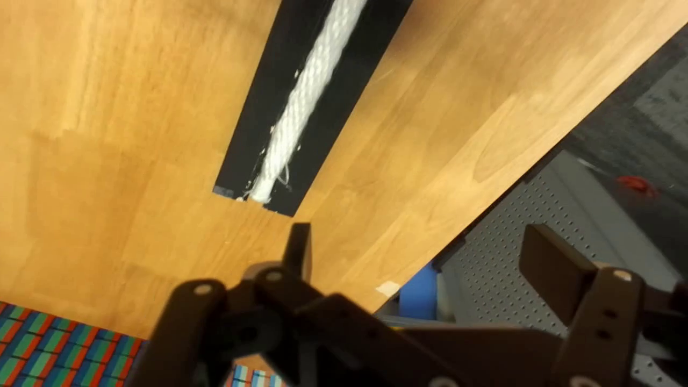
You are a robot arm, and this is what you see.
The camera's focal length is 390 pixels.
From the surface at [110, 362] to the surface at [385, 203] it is 67 cm.
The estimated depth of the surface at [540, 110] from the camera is 33 cm.
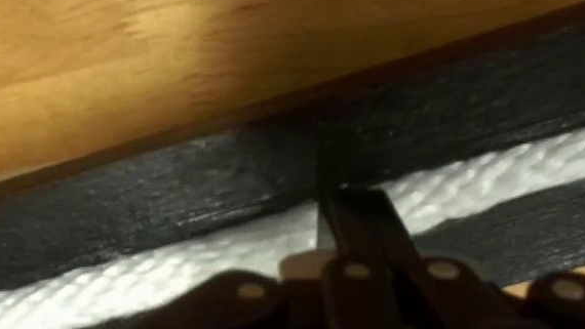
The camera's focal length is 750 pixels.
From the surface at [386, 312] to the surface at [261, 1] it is 14 cm.
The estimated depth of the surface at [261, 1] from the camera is 23 cm.
